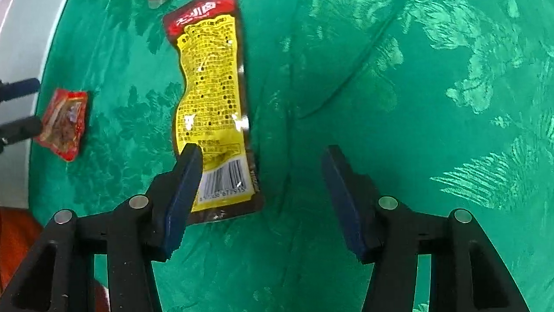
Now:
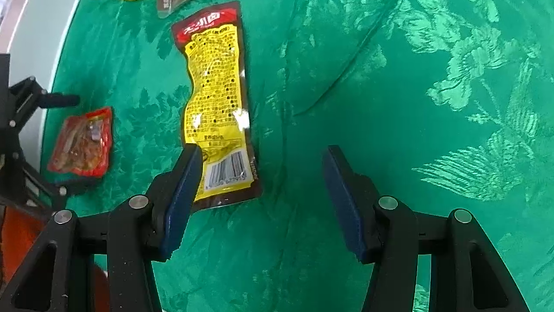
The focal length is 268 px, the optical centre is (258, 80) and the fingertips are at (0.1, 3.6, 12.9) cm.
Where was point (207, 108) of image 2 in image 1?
[202, 109]
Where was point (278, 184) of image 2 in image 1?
[281, 194]
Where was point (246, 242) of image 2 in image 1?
[245, 257]
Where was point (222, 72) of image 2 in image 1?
[218, 68]
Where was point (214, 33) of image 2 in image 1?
[209, 25]
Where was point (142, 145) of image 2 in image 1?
[131, 148]
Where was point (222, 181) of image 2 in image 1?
[218, 192]
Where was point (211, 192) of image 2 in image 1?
[205, 205]
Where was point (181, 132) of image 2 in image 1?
[172, 134]
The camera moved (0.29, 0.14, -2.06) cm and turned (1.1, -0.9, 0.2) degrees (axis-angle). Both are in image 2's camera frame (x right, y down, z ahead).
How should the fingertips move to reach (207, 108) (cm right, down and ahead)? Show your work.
Same point in image 1: (202, 109)
Lens distortion: small
With the camera's turn undone = (202, 109) rotated by (-1.1, 0.9, -0.2) degrees = (206, 114)
Shift in y = 114 - 108 = 6 px, too small to triangulate
Estimated depth: about 18.5 cm
Right of the camera = (x - centre x) * depth / focal length = (207 - 258) * 18.5 / 268 = -3.5 cm
Down from the camera = (y - centre y) * depth / focal length = (108 - 80) * 18.5 / 268 = 1.9 cm
From the fingertips = (right, down, depth) - fingertips = (-3.5, 1.9, 18.5) - (0.1, 3.6, 12.9) = (-3.6, -1.7, 5.6) cm
Would the fingertips close on that exact spot? no
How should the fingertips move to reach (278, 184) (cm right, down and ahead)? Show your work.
Same point in image 1: (281, 194)
Lens distortion: too large to triangulate
Estimated depth: about 15.5 cm
Right of the camera: about 1.2 cm
Down from the camera: about 6.3 cm
From the fingertips = (right, down, depth) - fingertips = (1.2, 6.3, 15.5) - (0.1, 3.6, 12.9) = (1.1, 2.7, 2.6) cm
Would the fingertips close on that exact spot? no
